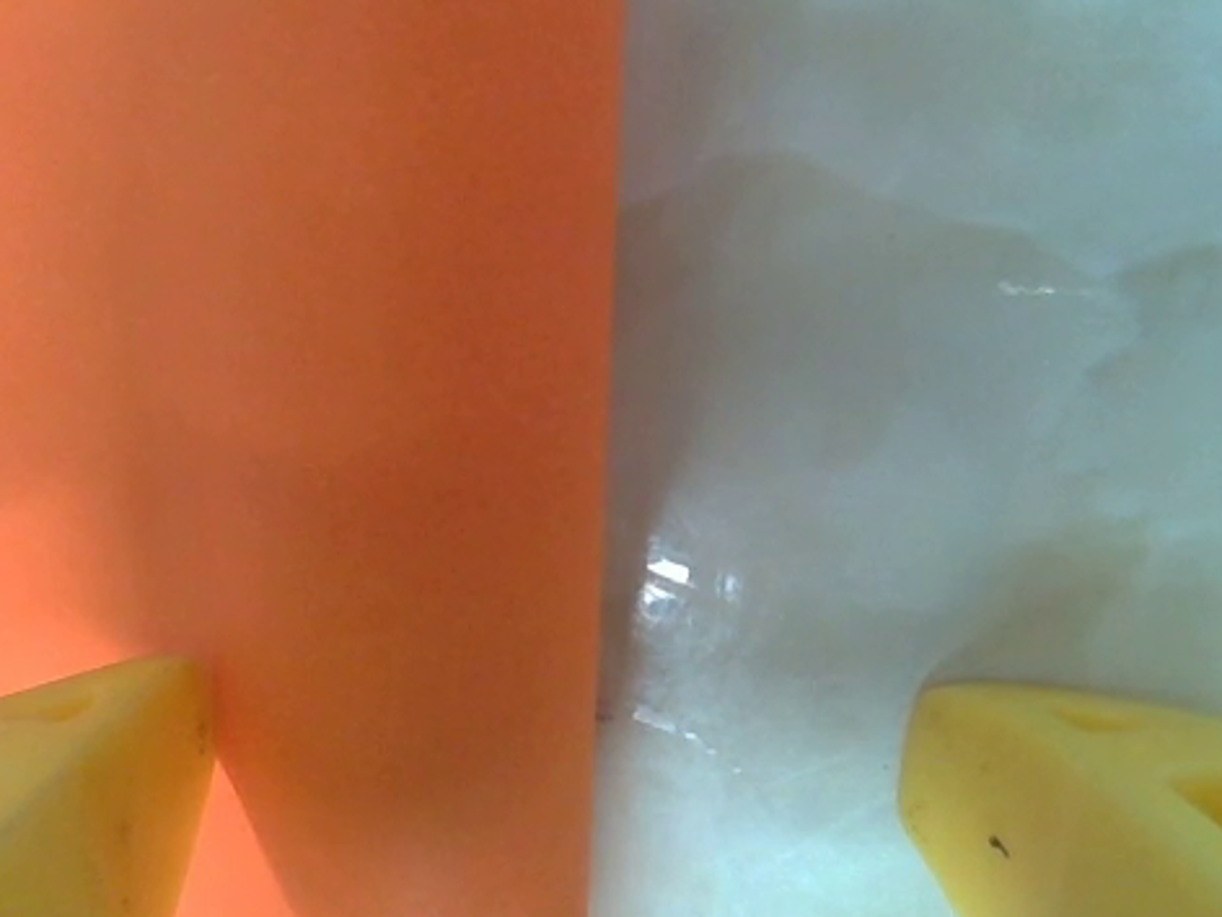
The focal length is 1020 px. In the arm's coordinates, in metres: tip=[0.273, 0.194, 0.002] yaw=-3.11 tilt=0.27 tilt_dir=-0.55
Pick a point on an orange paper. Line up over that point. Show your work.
Orange paper: pixel (211, 203)
Spot straight below the gripper: (580, 704)
Error right in the picture ≈ -0.028 m
Error up in the picture ≈ 0.047 m
Picture right, in the arm's axes = (cos(yaw), sin(yaw)) = (cos(-3.11), sin(-3.11)) = (-1.000, -0.032)
Picture up, in the arm's axes = (-sin(yaw), cos(yaw)) = (0.032, -1.000)
Move = error right × picture right + error up × picture up = -0.028 × (-1.000, -0.032) + 0.047 × (0.032, -1.000) = (0.030, -0.046) m
Goal = tip + move = (0.273, 0.194) + (0.030, -0.046) = (0.303, 0.148) m
Distance to move = √(0.030² + (-0.046)²) = 0.055 m
Lined up already (within 0.02 m)? 0.055 ≥ 0.02, so no
